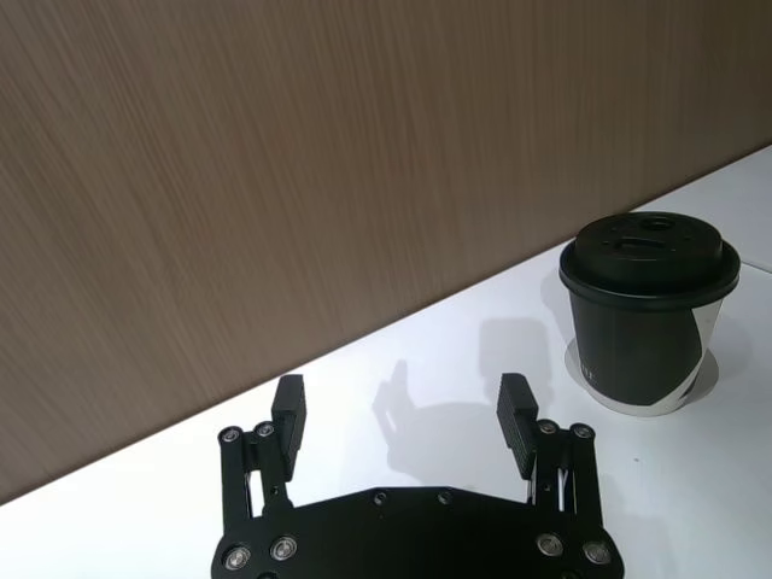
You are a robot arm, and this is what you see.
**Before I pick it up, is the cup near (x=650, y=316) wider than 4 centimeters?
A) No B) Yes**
B

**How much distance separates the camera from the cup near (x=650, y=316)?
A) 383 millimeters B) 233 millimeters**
B

